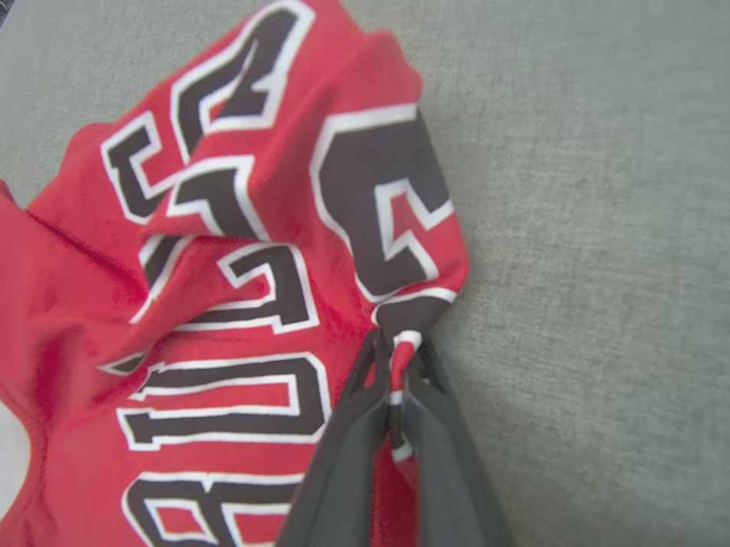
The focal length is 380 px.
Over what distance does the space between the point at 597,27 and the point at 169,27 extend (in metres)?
0.173

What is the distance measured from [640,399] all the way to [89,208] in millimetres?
140

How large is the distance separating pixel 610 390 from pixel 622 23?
0.253 feet

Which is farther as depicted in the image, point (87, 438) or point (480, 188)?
point (87, 438)

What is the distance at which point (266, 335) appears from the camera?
102mm

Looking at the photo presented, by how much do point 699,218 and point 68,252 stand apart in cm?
15.8

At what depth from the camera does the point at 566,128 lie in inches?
3.02

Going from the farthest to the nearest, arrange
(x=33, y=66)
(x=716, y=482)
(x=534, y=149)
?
(x=33, y=66) → (x=534, y=149) → (x=716, y=482)

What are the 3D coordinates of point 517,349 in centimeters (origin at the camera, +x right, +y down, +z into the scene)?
(3.1, 1.6, 7.5)

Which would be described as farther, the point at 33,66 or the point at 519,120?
the point at 33,66

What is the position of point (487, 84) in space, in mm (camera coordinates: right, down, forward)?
(29, -45, 87)

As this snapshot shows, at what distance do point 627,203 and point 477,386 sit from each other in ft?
0.155

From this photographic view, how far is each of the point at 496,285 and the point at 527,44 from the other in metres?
0.058

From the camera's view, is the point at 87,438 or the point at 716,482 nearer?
the point at 716,482

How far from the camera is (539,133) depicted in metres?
0.079

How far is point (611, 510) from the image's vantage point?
64mm

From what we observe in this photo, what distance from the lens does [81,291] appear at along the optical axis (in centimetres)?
11.4

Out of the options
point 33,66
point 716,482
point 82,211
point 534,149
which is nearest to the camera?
point 716,482

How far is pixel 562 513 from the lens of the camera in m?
0.067

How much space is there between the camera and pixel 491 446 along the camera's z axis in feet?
0.247

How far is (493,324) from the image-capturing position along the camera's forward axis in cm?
7.8

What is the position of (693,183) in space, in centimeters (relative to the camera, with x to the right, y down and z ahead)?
(6.1, -1.7, 6.4)

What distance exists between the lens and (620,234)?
69mm
